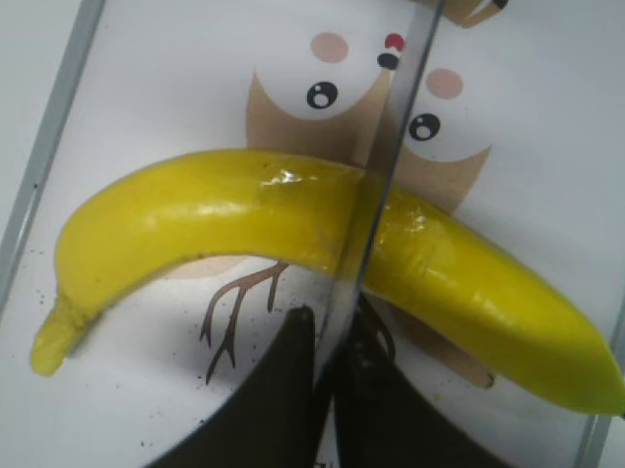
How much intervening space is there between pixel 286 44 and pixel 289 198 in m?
0.063

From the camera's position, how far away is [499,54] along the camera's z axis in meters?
0.166

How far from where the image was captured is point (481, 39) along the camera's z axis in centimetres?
16.5

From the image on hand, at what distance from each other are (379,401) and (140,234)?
0.086 metres

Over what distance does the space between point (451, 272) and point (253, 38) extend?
10.1 centimetres

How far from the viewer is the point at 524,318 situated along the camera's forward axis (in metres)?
0.138

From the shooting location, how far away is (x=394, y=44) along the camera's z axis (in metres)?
0.164

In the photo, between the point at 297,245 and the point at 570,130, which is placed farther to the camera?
the point at 570,130

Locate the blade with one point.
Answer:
(387, 166)

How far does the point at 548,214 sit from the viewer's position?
0.554ft

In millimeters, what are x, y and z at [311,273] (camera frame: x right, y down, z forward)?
(0, 14, 167)

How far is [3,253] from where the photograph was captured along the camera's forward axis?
0.543ft

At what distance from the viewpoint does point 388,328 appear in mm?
168

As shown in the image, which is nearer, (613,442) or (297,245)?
(297,245)

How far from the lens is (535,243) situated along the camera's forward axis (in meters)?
0.169

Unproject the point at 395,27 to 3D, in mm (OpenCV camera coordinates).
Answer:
(28, -71, 164)

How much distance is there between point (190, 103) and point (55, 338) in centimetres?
8.7

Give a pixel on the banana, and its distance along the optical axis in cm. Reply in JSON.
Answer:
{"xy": [216, 219], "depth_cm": 13.4}
